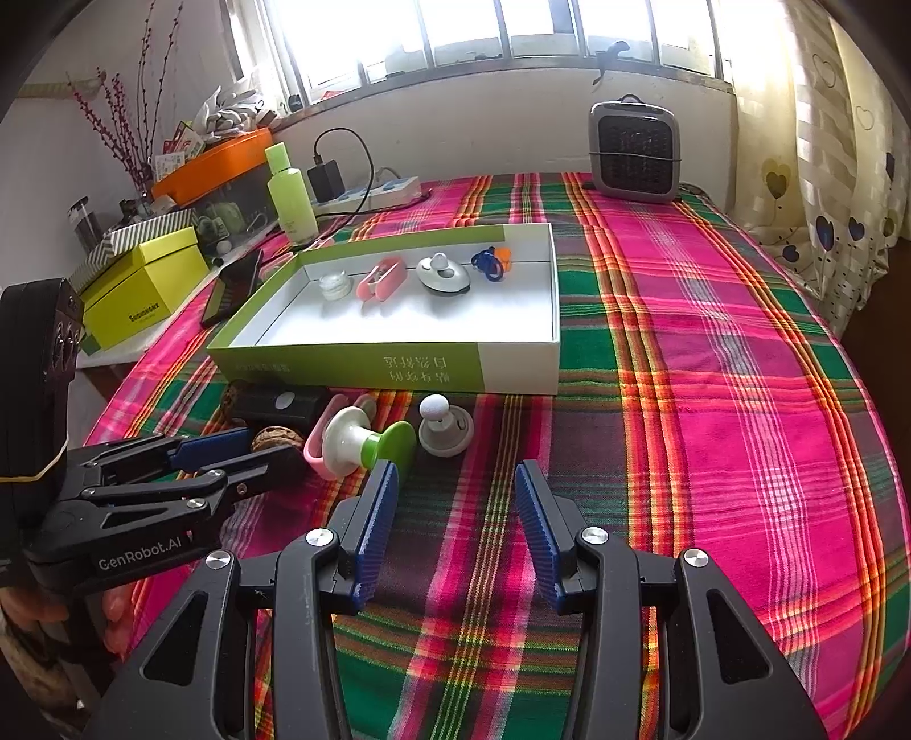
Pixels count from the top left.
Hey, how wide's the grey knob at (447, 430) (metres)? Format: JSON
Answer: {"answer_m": 0.024}
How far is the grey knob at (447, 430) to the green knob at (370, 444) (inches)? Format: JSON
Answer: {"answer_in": 1.3}
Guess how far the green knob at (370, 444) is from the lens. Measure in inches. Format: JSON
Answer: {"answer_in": 5.6}
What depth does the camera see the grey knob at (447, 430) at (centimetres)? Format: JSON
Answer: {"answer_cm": 15.3}
